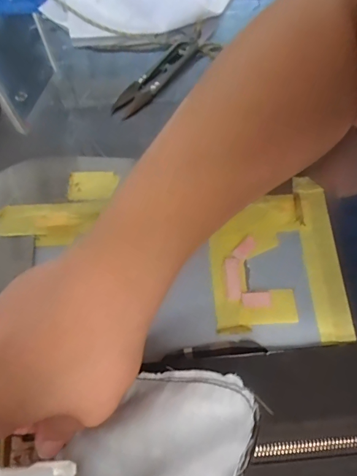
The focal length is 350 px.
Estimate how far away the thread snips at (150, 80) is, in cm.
31.8
